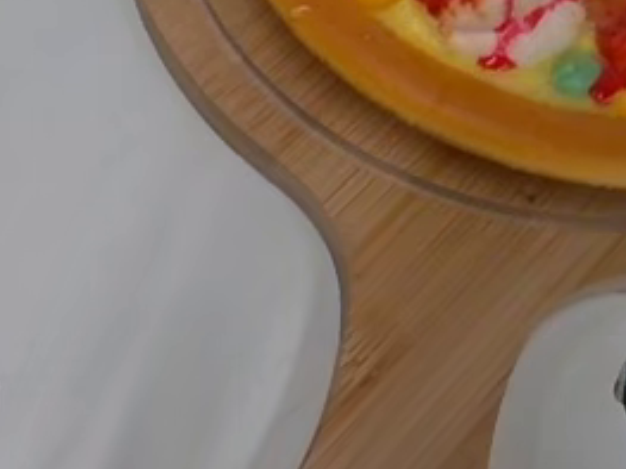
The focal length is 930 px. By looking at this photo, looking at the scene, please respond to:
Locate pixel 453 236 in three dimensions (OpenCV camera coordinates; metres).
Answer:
(0.027, 0.001, 0.189)

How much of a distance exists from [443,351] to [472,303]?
0.038ft

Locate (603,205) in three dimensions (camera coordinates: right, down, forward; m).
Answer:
(0.058, -0.005, 0.193)

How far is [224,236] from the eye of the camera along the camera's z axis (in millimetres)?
197

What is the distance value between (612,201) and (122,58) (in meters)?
0.111

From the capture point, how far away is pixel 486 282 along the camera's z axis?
0.609ft

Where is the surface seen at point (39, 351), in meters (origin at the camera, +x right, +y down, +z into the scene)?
(-0.055, 0.023, 0.182)

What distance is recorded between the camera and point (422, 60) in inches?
7.17

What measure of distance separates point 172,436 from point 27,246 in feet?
0.166

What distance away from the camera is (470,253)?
18.8cm

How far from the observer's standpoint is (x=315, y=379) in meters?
0.188

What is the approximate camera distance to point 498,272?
18.7 centimetres

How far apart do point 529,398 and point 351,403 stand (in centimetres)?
3.9

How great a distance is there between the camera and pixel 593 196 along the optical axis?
193 millimetres

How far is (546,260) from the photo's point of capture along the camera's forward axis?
0.189 meters

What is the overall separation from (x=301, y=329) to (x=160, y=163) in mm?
48

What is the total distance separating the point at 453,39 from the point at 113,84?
7.7cm

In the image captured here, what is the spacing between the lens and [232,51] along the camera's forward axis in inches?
7.96
